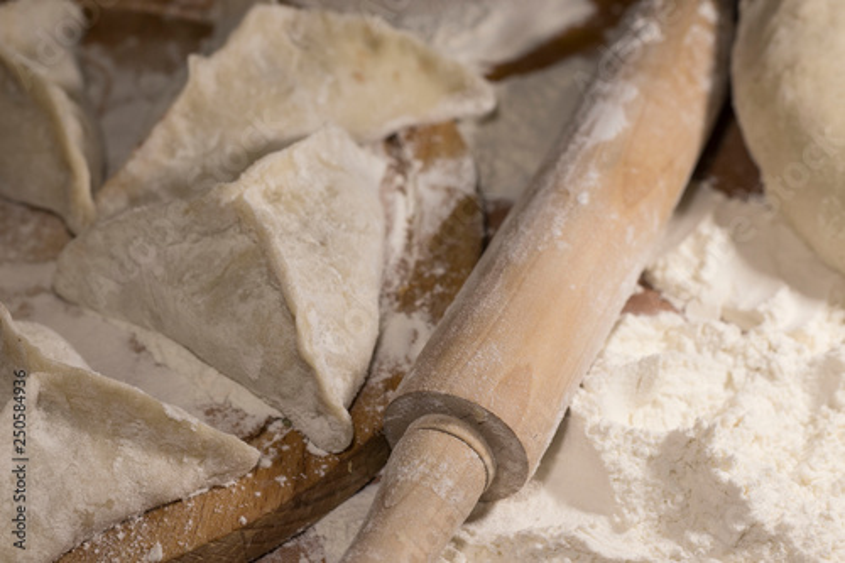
Give the depth of the dough at <257, 276> relative to the camera.
1) 47.0 inches
2) 80.0 inches
3) 27.7 inches
4) 16.3 inches
4)

Give the depth of the point at <776, 266> relative to the camera.
1) 27.2 inches
2) 18.4 inches
2)

Give the depth of the point at <136, 178> relative to the camera.
1) 18.4 inches
2) 26.9 inches
3) 8.6 inches
4) 12.6 inches
1)

